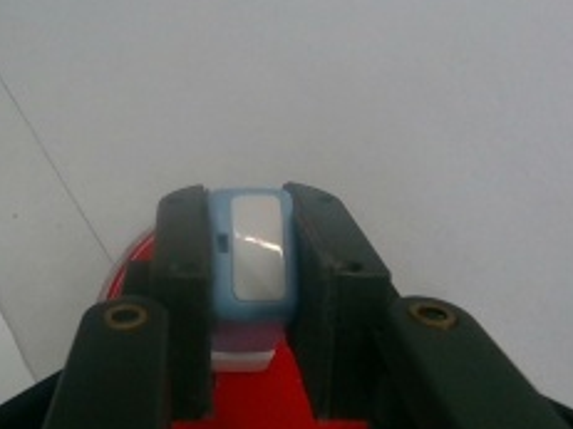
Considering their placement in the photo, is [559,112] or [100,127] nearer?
[100,127]

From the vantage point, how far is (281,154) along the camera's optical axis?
181 mm

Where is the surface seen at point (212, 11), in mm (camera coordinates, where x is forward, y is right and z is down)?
(210, -30, -81)

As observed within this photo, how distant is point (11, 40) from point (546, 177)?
7.71 inches

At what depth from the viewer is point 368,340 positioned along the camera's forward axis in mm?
79

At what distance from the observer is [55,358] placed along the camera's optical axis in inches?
5.47

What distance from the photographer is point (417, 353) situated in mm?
68

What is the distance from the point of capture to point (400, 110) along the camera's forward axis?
7.78 inches

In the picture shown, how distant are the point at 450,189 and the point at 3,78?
0.16 metres

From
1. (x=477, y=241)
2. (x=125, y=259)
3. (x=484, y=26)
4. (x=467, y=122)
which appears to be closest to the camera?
(x=125, y=259)

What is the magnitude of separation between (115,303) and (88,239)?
0.09 metres

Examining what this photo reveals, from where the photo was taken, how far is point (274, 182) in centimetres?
17.6

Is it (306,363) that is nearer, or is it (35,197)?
(306,363)

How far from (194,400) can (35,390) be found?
23 mm

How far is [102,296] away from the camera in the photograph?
0.15 m

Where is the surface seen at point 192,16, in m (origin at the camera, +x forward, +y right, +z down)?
(0.207, -0.037, -0.078)

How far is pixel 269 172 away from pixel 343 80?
0.05 metres

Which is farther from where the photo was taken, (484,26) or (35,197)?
(484,26)

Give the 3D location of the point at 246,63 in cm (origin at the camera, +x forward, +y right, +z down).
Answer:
(19.9, -1.5, -5.6)

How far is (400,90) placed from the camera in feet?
0.66

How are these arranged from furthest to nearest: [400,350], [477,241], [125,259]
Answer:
[477,241]
[125,259]
[400,350]

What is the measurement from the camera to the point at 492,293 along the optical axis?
0.552ft
